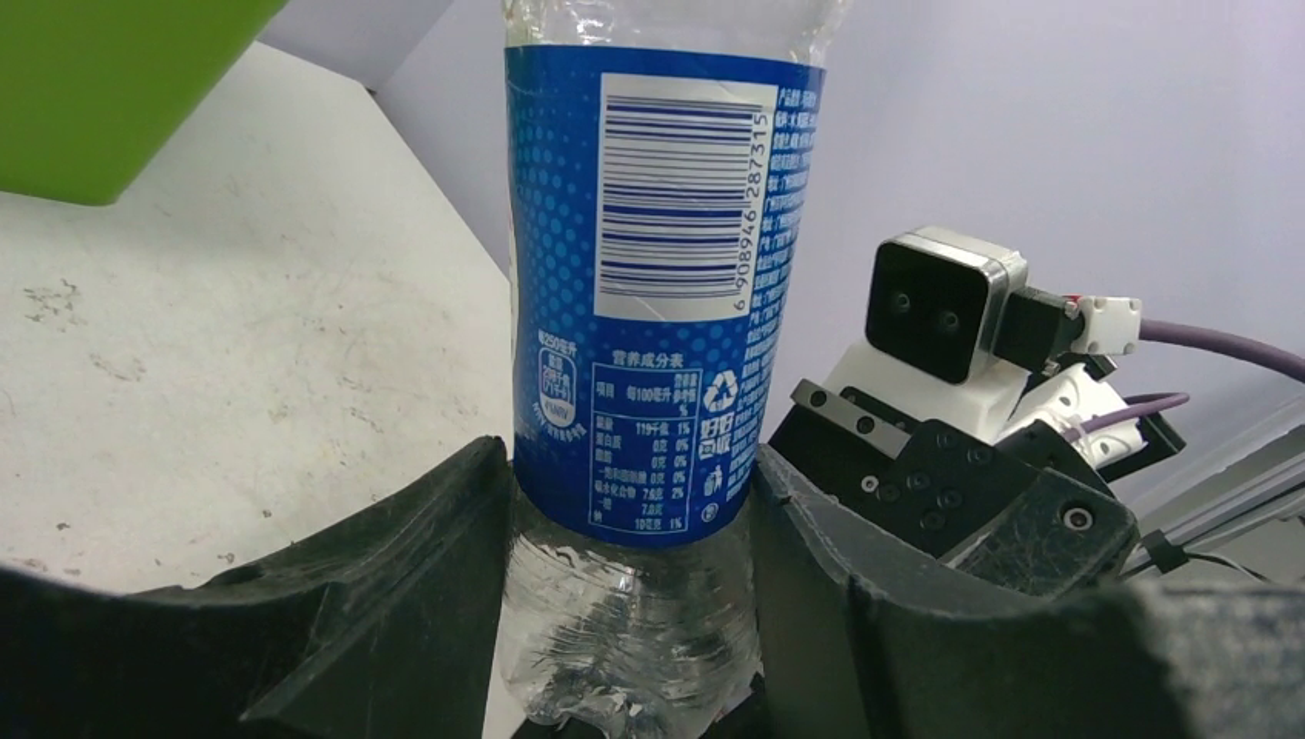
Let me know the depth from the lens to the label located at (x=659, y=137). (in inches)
3.5 in

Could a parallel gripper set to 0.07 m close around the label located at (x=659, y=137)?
yep

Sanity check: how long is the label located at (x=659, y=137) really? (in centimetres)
7.8 cm

